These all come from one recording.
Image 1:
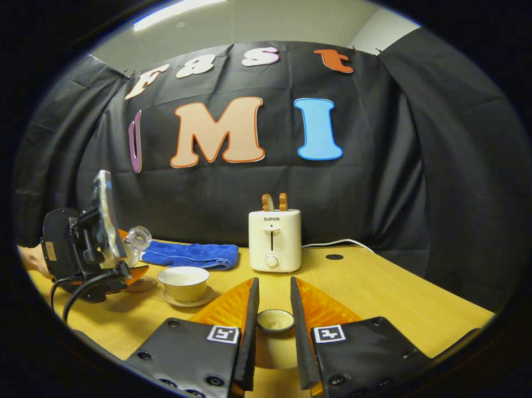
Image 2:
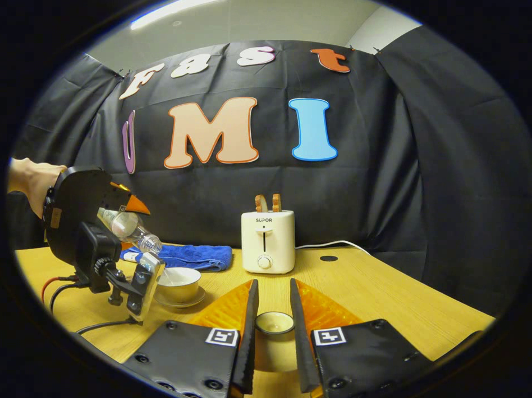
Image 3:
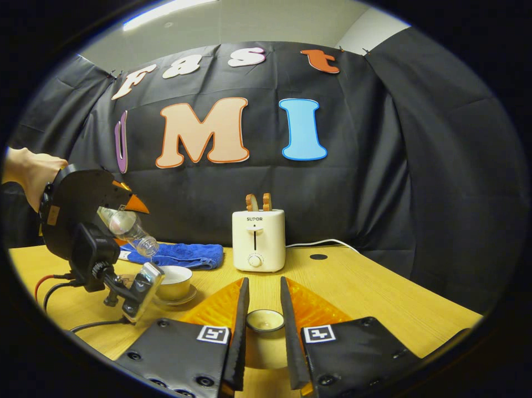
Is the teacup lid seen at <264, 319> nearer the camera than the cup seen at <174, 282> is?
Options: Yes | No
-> Yes
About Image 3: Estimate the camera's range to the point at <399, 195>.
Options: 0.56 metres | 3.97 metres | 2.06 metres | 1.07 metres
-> 0.56 metres
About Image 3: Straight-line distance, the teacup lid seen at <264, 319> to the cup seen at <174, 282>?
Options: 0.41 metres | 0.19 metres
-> 0.19 metres
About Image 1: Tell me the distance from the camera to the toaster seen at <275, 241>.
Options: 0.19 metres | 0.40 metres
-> 0.40 metres
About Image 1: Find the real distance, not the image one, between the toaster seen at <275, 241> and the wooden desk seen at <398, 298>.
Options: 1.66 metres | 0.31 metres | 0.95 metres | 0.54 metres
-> 0.31 metres
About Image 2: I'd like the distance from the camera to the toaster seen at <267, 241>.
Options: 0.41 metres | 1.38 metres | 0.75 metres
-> 0.41 metres
